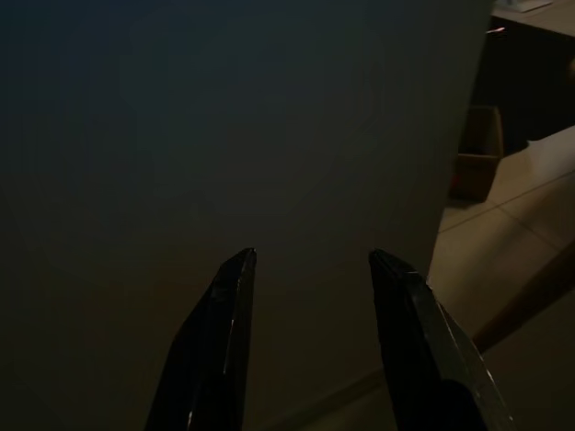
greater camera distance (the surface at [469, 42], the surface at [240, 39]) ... the surface at [469, 42]
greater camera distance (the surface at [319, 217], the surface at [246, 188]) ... the surface at [319, 217]
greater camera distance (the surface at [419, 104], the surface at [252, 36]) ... the surface at [419, 104]
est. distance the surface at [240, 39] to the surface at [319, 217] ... 20.8 centimeters
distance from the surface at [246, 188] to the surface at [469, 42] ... 26.5 centimeters
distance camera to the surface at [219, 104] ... 28.1 centimeters
